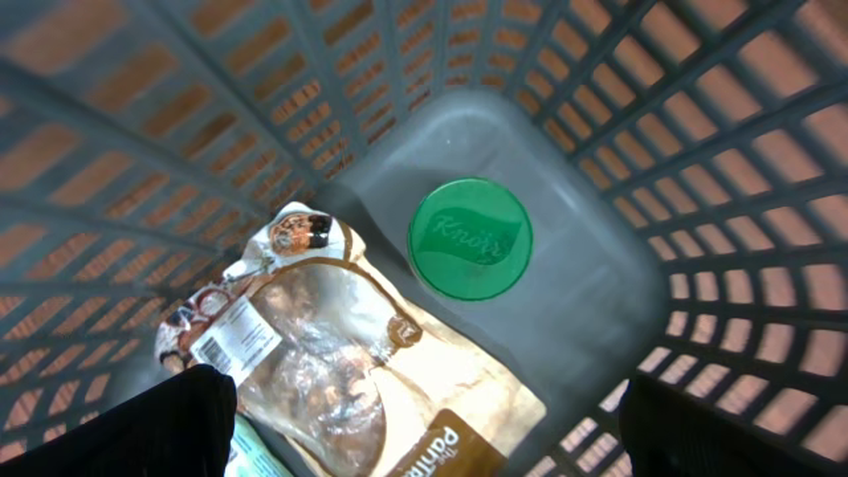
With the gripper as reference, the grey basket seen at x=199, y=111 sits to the left.
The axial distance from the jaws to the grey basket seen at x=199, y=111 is 8.8 cm.
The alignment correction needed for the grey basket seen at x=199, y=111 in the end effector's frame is 8.1 cm left and 4.6 cm up.
